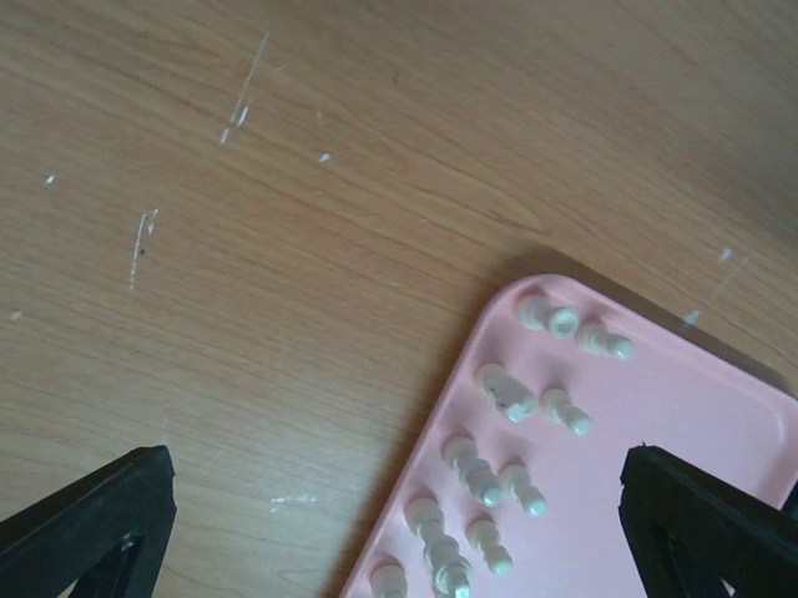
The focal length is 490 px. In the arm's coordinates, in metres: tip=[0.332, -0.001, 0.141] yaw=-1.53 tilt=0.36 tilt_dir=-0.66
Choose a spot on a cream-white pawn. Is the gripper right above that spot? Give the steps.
Cream-white pawn: pixel (475, 474)
Where the gripper would land: (330, 333)
Gap right in the image ≈ 0.058 m
Gap up in the image ≈ -0.058 m
Image right, in the arm's axes = (cos(yaw), sin(yaw)) = (cos(-1.53), sin(-1.53)) = (0.041, -0.999)
Image up, in the arm's axes = (-sin(yaw), cos(yaw)) = (0.999, 0.041)
Move = gap right × image right + gap up × image up = 0.058 × (0.041, -0.999) + (-0.058) × (0.999, 0.041) = (-0.056, -0.060) m
Target = tip + move = (0.332, -0.001) + (-0.056, -0.060) = (0.276, -0.061) m
Distance to move = √((-0.056)² + (-0.060)²) = 0.082 m
Lined up (within 0.02 m)? 0.082 ≥ 0.02, so no
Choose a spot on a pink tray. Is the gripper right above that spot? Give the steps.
Pink tray: pixel (677, 399)
Where the gripper would land: (330, 333)
Gap right in the image ≈ 0.185 m
Gap up in the image ≈ -0.046 m
Image right, in the arm's axes = (cos(yaw), sin(yaw)) = (cos(-1.53), sin(-1.53)) = (0.041, -0.999)
Image up, in the arm's axes = (-sin(yaw), cos(yaw)) = (0.999, 0.041)
Move = gap right × image right + gap up × image up = 0.185 × (0.041, -0.999) + (-0.046) × (0.999, 0.041) = (-0.038, -0.187) m
Target = tip + move = (0.332, -0.001) + (-0.038, -0.187) = (0.294, -0.188) m
Distance to move = √((-0.038)² + (-0.187)²) = 0.191 m
Lined up (within 0.02 m)? 0.191 ≥ 0.02, so no
